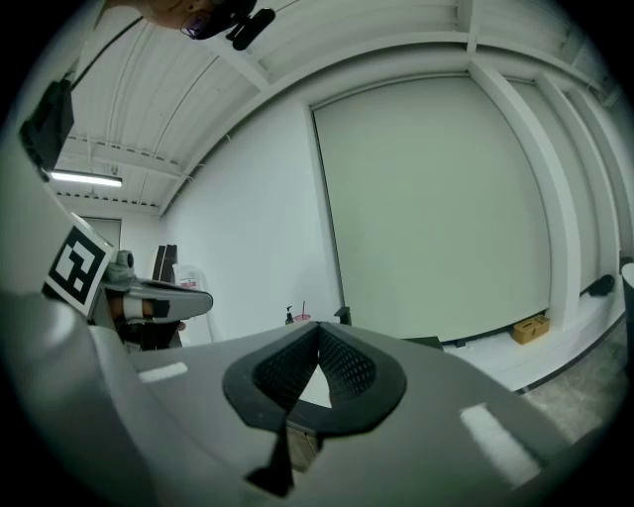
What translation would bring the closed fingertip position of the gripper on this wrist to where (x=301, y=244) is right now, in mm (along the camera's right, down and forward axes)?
(-98, -88, 791)

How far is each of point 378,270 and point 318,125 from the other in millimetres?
1209

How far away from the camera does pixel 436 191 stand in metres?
0.68

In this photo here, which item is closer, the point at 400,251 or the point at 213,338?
the point at 400,251

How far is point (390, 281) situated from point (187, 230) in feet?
8.18

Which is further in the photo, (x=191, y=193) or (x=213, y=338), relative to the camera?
(x=191, y=193)

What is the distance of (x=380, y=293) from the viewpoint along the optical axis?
0.82 meters

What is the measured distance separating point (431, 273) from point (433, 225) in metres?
0.27

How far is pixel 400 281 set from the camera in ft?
2.54

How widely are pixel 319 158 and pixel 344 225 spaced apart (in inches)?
21.21

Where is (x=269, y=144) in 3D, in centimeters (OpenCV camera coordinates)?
(-40.2, -87.1, 104.1)

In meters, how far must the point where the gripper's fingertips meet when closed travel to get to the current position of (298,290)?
0.83

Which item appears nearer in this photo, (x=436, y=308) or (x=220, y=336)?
(x=436, y=308)

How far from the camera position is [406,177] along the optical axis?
75.4cm

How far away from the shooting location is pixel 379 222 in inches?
32.67

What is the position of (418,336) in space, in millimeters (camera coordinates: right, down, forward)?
(592, 514, 714)

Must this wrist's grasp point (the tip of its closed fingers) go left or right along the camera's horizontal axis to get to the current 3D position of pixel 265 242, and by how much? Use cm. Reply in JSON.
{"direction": "left", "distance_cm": 36.9}

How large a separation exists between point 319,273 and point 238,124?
1.89m

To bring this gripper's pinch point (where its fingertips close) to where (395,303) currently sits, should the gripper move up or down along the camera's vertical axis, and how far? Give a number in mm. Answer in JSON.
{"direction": "down", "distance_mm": 260}

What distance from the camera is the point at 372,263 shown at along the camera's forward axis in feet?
2.78

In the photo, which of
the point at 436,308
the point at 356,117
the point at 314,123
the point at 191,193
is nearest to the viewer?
the point at 436,308

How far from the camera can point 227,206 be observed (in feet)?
4.09

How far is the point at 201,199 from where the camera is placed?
1.52 m

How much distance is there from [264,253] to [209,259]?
859 millimetres

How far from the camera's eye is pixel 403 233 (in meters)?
0.77

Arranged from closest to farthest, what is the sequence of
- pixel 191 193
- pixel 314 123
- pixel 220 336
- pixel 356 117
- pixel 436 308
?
pixel 436 308, pixel 356 117, pixel 314 123, pixel 220 336, pixel 191 193

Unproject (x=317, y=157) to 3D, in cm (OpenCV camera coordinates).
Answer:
(-1.0, -65.5, 96.0)
